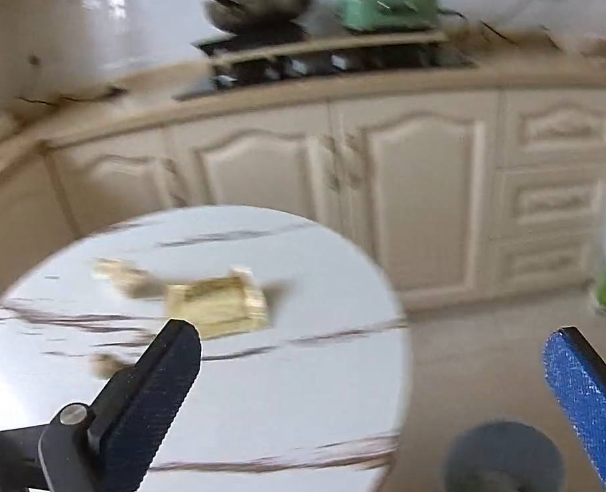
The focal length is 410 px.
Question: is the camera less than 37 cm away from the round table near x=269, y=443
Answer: Yes.

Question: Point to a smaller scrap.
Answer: x=123, y=274

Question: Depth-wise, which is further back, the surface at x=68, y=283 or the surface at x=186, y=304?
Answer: The surface at x=68, y=283.

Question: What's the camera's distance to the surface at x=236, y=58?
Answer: 100.5 cm.

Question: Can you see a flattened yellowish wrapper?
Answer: Yes.

